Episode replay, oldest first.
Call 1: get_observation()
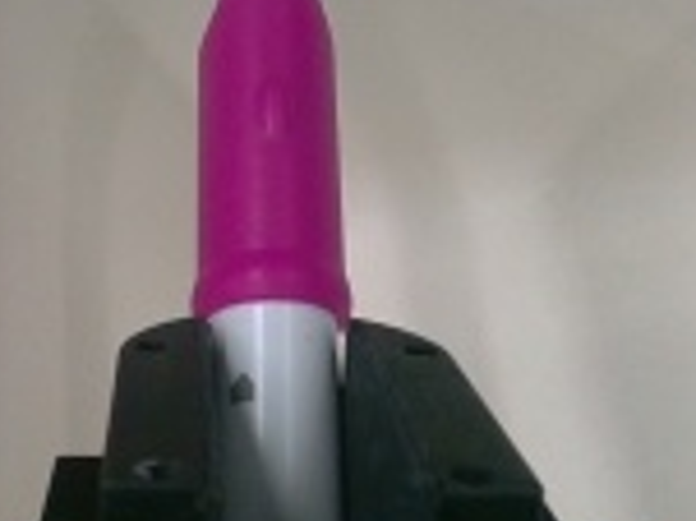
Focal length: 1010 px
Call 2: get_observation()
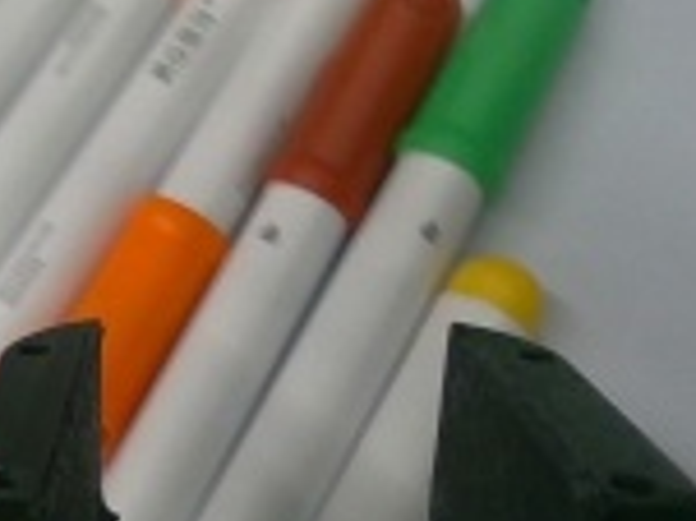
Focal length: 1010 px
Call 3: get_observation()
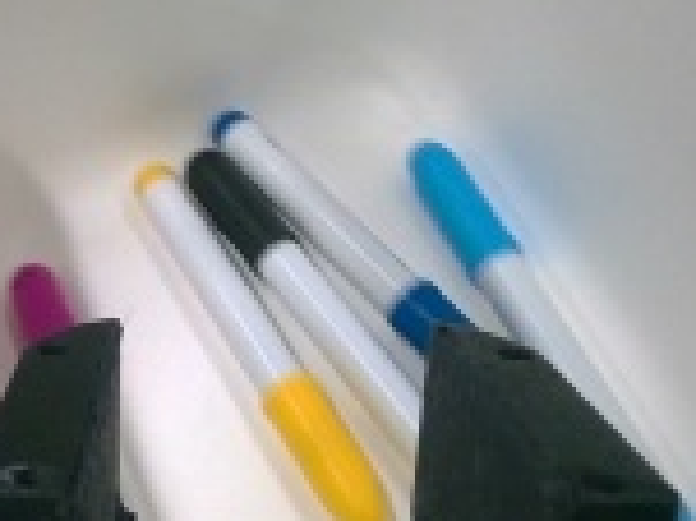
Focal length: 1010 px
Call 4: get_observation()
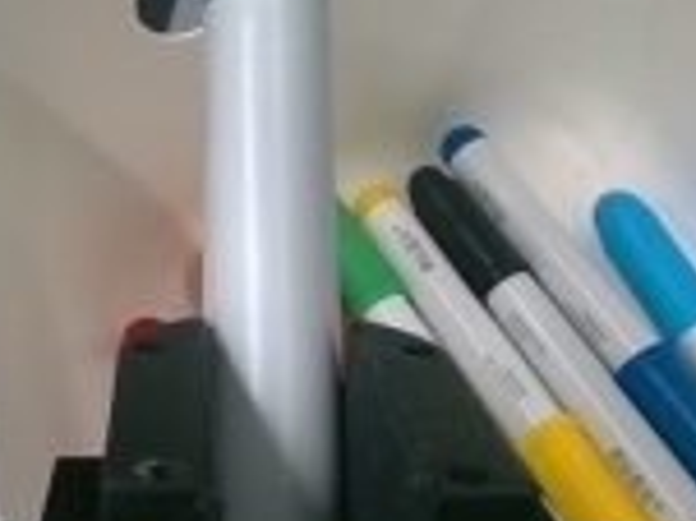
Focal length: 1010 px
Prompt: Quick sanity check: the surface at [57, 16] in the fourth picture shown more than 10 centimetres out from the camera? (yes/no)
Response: Yes.

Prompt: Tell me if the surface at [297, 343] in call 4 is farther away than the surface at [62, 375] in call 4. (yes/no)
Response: No.

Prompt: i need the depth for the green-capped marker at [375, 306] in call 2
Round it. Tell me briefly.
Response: 15 centimetres or so.

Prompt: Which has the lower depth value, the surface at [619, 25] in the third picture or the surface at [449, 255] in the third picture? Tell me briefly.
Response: The surface at [619, 25] in the third picture, I think.

